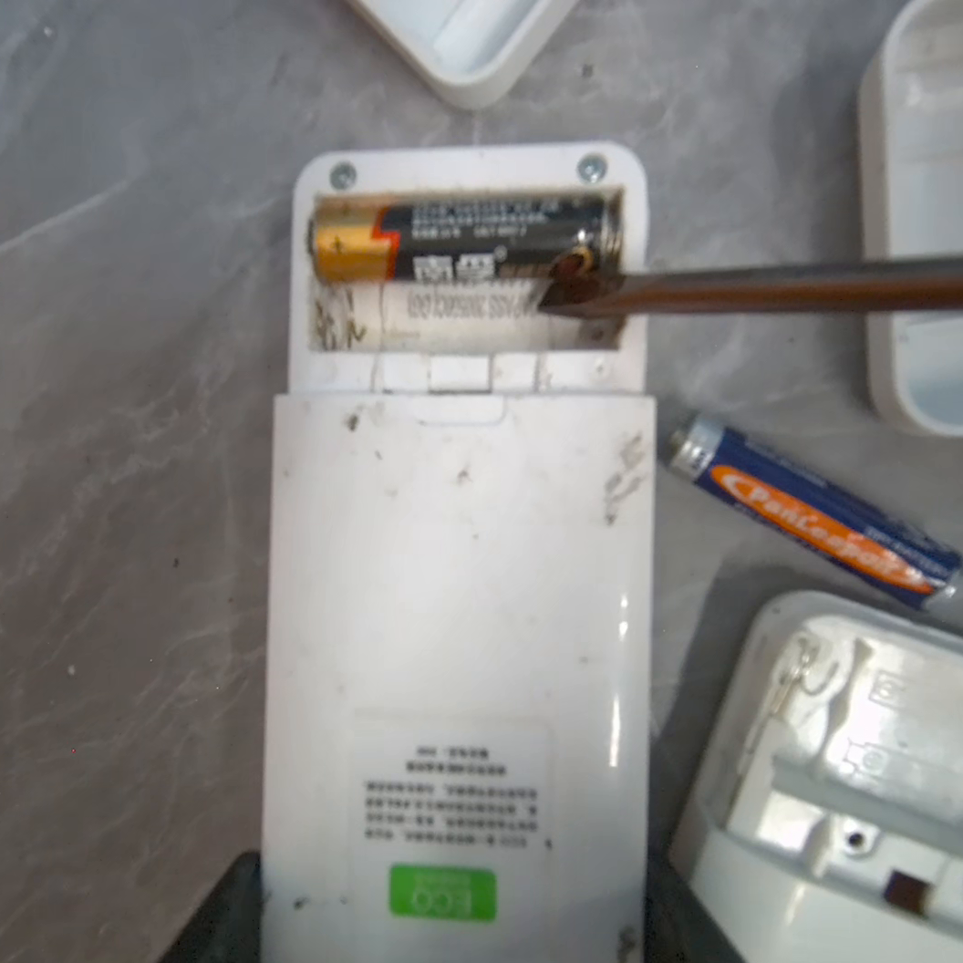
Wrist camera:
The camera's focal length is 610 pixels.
After spinning the image half a turn, is the blue battery located at <791, 499> on the right-hand side? no
Does the right side of the frame lie nearer to the blue battery located at <791, 499> than the left side does? yes
